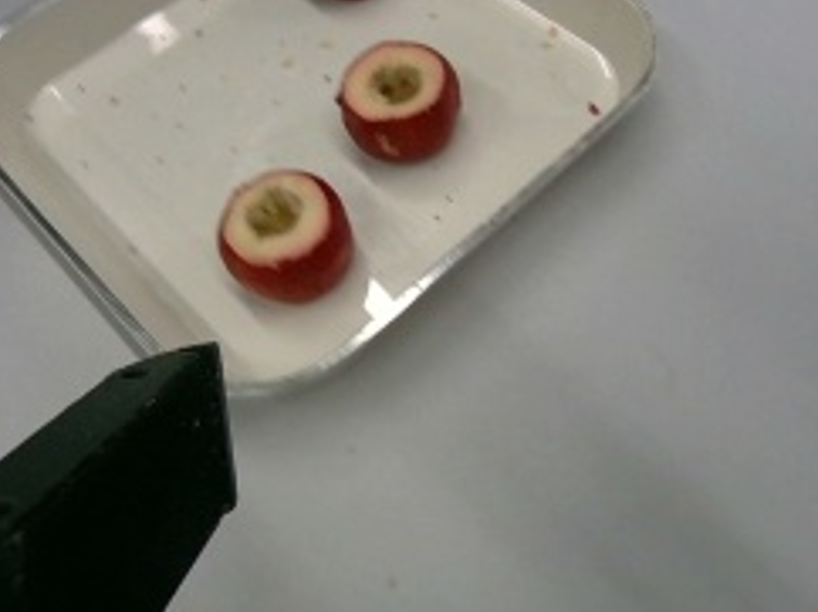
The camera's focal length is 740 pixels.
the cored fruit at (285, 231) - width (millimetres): 29
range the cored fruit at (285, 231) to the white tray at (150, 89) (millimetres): 85
